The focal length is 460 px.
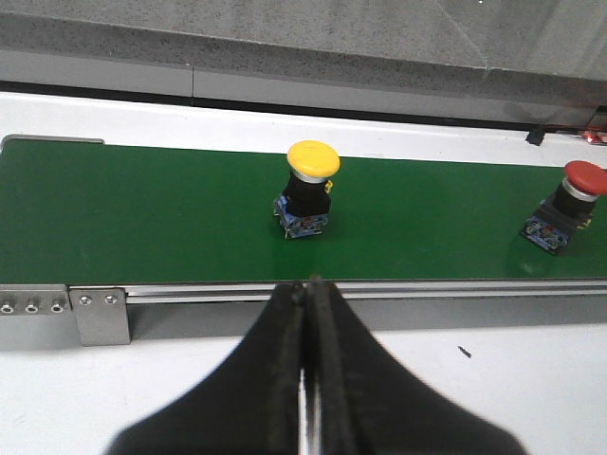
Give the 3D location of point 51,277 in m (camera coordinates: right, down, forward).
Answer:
(-0.161, 0.045, 0.300)

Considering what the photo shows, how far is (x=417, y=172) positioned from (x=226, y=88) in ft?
0.89

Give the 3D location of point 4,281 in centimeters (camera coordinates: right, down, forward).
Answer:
(-18.6, 4.6, 29.1)

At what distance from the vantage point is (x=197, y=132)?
0.55m

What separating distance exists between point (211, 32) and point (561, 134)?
1.760ft

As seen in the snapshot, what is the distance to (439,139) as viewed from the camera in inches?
25.19

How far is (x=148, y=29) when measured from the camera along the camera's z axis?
1.653 feet

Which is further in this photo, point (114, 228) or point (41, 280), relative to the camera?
point (114, 228)

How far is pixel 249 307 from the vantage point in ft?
1.29

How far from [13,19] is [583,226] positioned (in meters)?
0.59

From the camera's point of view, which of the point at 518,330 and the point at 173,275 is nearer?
the point at 173,275

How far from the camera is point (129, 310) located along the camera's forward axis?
368 mm

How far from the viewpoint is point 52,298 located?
296mm

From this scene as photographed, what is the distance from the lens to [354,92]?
61.3 centimetres

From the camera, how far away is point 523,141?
67.8 cm

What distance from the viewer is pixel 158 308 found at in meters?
0.38

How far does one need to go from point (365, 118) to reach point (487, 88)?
163mm

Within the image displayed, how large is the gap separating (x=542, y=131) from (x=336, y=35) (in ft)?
1.16

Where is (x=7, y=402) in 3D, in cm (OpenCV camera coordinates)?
(-19.4, 12.8, 30.6)

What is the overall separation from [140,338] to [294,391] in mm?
312

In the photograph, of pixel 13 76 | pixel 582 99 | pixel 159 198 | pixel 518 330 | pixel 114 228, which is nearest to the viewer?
pixel 114 228

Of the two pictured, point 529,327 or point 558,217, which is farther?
point 529,327

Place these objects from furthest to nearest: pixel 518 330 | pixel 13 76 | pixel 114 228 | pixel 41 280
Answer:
pixel 13 76
pixel 518 330
pixel 114 228
pixel 41 280
